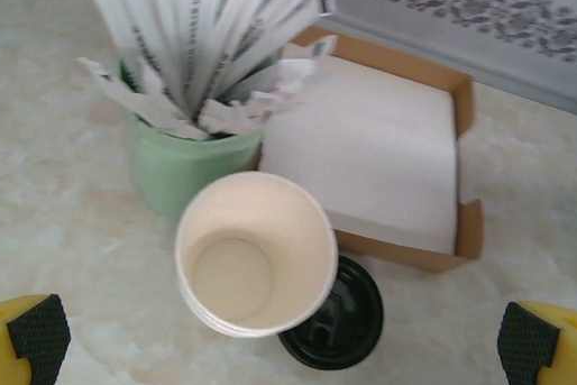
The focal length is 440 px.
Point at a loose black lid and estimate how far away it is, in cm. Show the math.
Pixel: (344, 319)
Endpoints: (307, 365), (373, 281)
Span in pixels = √((373 − 307)² + (365 − 281)²) = 107 px
Real span ≈ 8.6 cm
Depth = focal length × real span / span in pixels = 440 × 8.6 / 107 = 35.4 cm
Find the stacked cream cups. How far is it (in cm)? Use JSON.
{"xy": [254, 251], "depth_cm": 34.3}
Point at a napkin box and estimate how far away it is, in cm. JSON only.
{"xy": [377, 156], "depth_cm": 44.0}
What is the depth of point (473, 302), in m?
0.427
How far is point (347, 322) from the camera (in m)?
0.370
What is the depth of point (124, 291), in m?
0.360
